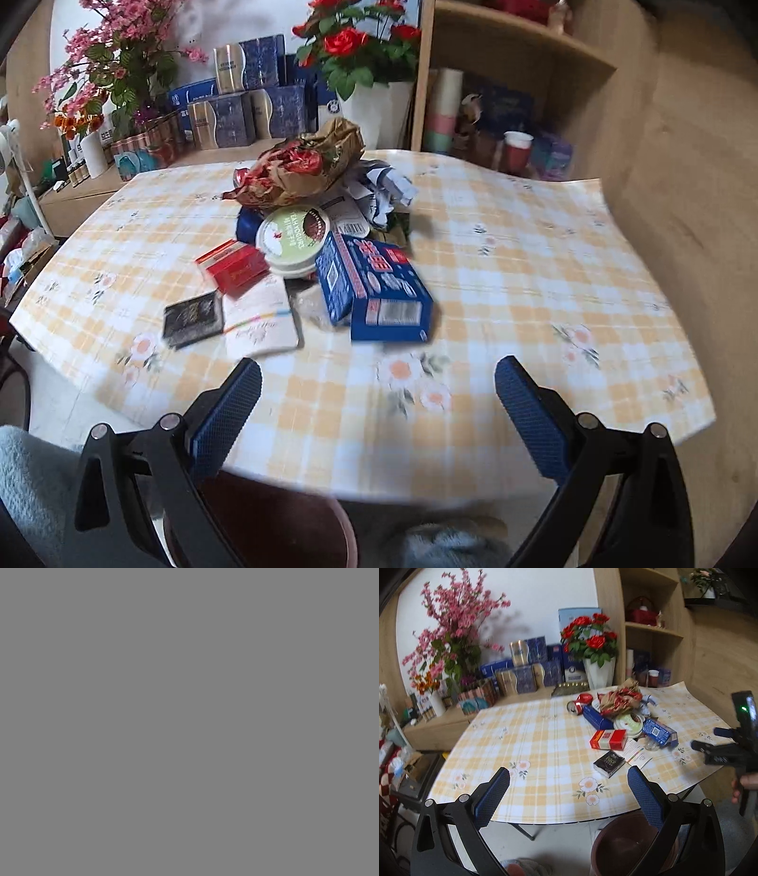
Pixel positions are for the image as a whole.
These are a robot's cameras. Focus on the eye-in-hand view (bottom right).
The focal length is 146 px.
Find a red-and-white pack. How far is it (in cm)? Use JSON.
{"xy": [609, 740], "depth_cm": 34.8}
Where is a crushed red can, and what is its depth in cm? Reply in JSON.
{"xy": [579, 705], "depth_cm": 49.7}
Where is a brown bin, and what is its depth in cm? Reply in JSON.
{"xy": [628, 843], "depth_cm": 37.1}
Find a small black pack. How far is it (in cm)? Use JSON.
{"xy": [609, 764], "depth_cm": 31.5}
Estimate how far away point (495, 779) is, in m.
0.086
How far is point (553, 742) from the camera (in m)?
0.419
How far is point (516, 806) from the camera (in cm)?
25.7
